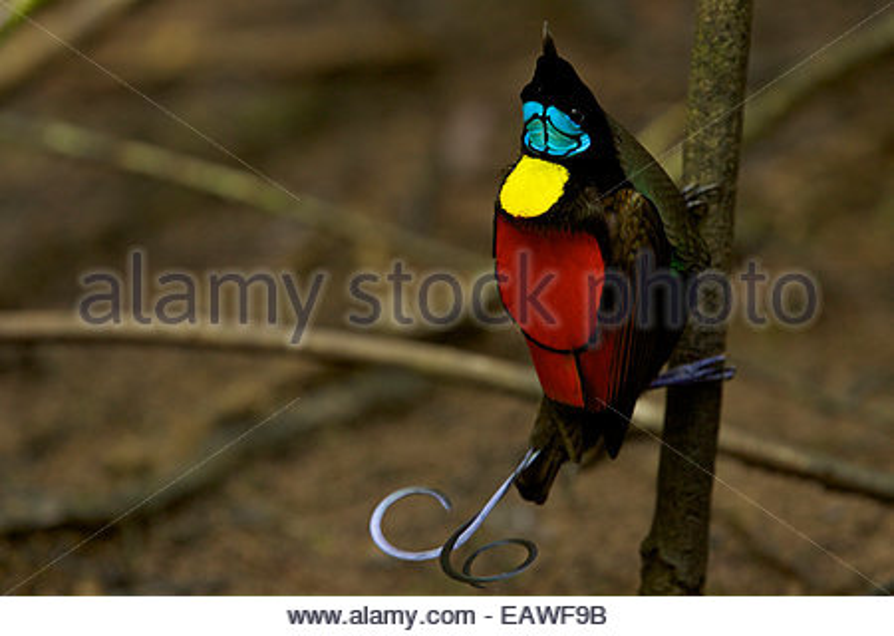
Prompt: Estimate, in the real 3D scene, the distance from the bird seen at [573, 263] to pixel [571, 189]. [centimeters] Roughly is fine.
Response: The distance is about 2 cm.

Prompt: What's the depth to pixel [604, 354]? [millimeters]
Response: The depth is 510 mm.

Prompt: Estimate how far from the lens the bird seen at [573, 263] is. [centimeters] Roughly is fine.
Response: About 50 cm from the camera.

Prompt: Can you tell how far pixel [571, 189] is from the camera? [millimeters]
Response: Around 495 mm.

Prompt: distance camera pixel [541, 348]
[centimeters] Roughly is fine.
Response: That's 51 cm.

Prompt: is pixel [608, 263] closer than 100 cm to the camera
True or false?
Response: True.

